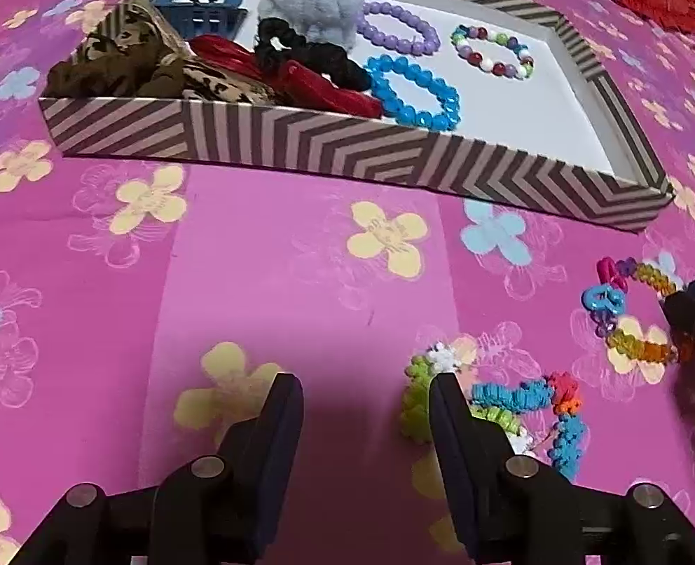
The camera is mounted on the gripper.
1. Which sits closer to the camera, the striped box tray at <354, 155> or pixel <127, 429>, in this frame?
Pixel <127, 429>, by the look of it.
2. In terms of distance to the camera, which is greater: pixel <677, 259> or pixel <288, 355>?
My answer is pixel <677, 259>.
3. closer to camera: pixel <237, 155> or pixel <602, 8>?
Pixel <237, 155>, I think.
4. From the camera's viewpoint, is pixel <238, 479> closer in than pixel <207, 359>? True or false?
true
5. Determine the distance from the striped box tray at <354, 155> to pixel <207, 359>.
The distance is about 103 mm.
